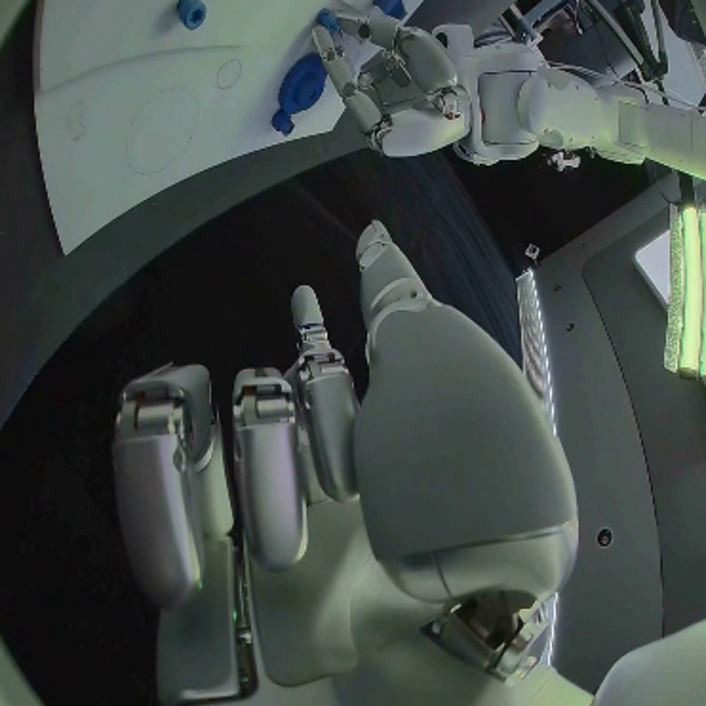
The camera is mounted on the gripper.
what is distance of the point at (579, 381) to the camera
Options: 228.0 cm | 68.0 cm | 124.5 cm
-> 124.5 cm
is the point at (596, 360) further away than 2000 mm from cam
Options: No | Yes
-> No
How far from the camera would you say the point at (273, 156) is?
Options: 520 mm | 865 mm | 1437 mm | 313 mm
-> 313 mm
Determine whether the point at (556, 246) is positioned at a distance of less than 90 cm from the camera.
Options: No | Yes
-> No
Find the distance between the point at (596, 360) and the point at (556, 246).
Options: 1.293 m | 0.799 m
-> 1.293 m
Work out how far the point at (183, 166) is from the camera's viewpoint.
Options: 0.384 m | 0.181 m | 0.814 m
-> 0.181 m
